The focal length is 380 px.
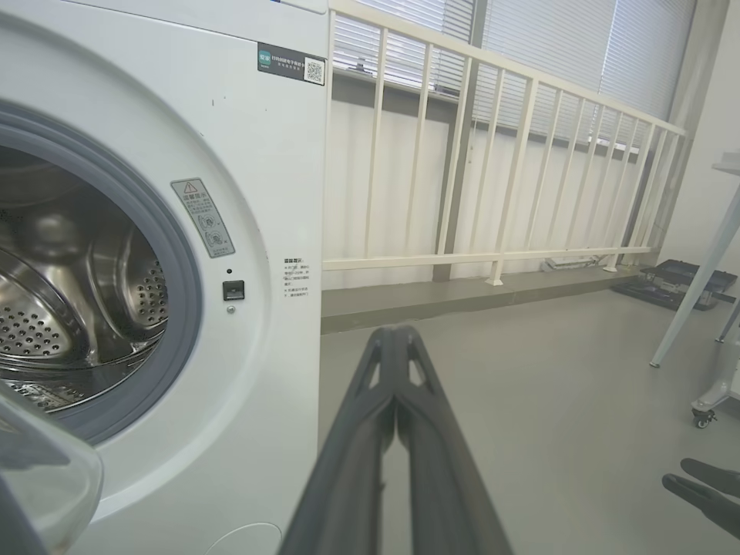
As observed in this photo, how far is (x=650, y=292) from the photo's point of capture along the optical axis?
1.917 meters

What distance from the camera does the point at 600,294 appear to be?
6.497 feet

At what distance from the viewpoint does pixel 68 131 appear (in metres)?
0.314

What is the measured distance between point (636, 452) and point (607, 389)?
279mm

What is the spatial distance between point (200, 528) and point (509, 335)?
48.65 inches

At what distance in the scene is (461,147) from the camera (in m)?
1.460

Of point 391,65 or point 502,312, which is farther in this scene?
point 502,312

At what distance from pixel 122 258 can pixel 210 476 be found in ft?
1.266

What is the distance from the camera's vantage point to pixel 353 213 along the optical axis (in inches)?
56.20

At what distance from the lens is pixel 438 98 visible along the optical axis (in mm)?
1336

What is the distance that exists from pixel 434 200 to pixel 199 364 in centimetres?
128.5

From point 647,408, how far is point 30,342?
1.413m

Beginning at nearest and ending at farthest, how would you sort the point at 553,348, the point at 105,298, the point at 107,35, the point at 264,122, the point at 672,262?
the point at 107,35, the point at 264,122, the point at 105,298, the point at 553,348, the point at 672,262

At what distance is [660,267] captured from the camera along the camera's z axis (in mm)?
1997

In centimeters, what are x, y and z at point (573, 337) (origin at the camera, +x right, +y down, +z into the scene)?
(80.7, 24.0, 144.9)

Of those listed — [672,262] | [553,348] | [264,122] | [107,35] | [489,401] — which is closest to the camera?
[107,35]

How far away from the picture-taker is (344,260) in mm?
1440

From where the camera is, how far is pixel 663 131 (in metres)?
1.889

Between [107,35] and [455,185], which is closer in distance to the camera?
[107,35]

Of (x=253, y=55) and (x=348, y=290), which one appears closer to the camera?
(x=253, y=55)

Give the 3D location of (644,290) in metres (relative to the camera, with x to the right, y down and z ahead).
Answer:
(1.493, 0.076, 1.934)

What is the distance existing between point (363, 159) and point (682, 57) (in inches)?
80.45

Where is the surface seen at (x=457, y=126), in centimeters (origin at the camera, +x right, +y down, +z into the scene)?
(32.8, -57.2, 139.7)
